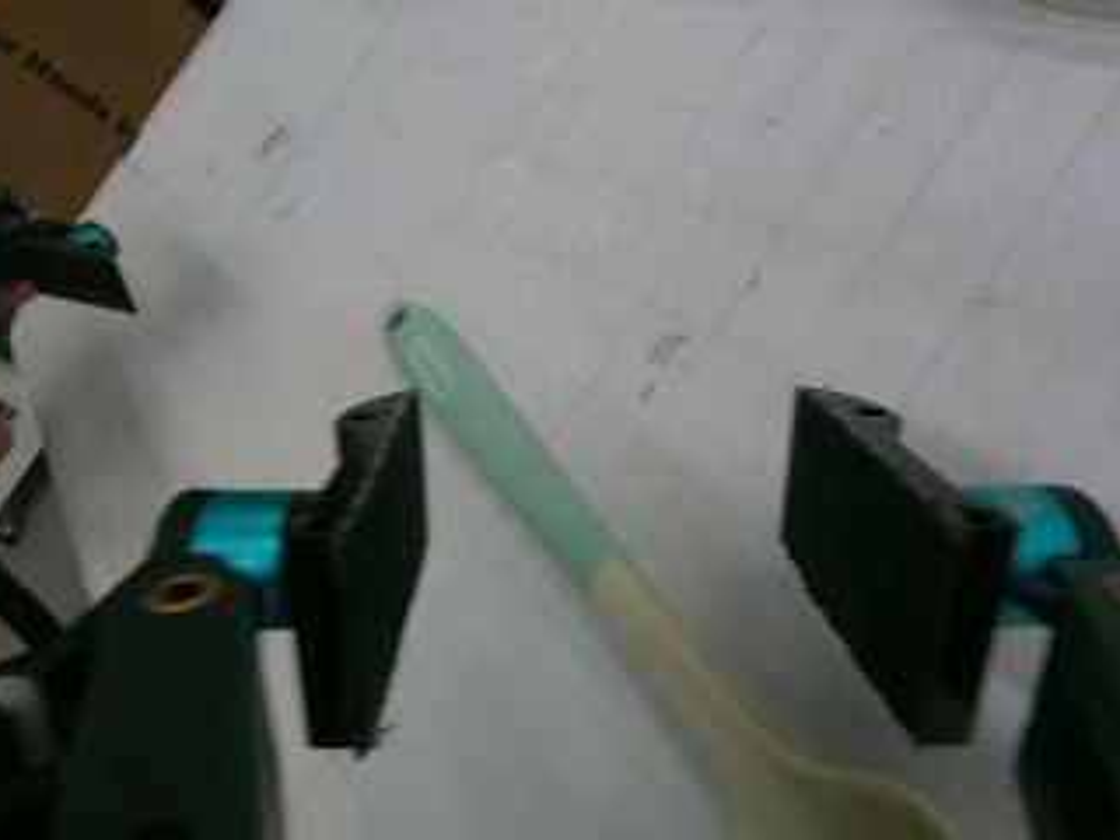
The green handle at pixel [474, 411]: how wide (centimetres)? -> 1.5
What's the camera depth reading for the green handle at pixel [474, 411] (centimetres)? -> 17.8
